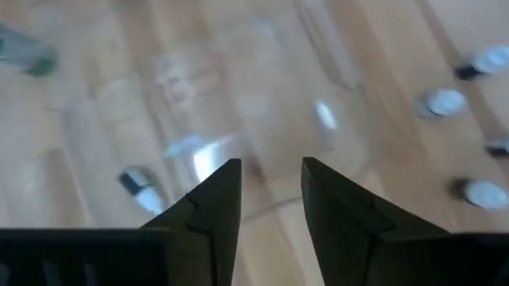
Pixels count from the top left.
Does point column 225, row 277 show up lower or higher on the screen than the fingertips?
Lower.
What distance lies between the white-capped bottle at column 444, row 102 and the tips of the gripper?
17.7 cm.
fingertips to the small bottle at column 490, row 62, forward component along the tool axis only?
12.5 cm.
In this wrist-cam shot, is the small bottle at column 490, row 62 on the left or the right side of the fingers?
Right.
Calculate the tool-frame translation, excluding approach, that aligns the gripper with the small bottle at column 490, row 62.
16.8 cm right and 2.0 cm up.
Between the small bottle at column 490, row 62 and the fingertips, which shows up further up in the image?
The small bottle at column 490, row 62.
